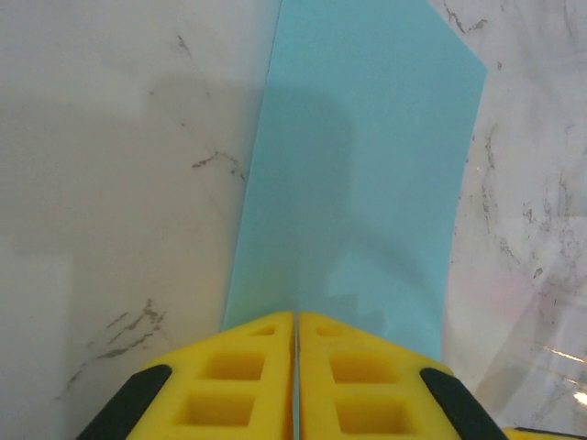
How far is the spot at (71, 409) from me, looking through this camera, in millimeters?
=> ~65 millimeters
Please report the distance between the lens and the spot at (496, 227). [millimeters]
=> ~166 millimeters
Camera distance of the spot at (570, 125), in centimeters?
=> ~21.4 centimeters
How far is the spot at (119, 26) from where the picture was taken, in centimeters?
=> ~6.2 centimeters
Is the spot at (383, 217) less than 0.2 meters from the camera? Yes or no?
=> yes
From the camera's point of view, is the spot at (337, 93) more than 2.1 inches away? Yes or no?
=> yes
